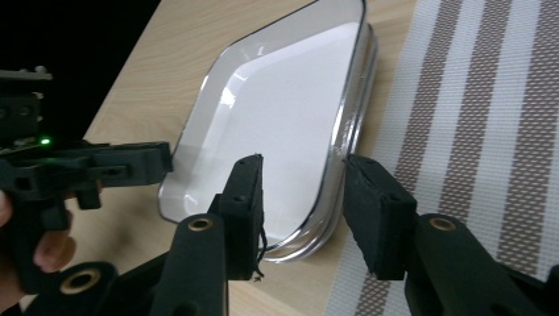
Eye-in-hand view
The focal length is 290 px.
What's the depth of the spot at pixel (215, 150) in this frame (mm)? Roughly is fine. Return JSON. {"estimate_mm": 242}
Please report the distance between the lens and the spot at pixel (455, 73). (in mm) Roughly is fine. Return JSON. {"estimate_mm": 147}
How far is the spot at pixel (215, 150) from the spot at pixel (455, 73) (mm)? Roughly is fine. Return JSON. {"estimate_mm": 177}
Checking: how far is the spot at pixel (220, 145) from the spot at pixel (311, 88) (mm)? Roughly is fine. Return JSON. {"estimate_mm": 91}
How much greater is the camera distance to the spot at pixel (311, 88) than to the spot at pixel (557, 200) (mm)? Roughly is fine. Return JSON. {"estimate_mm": 96}
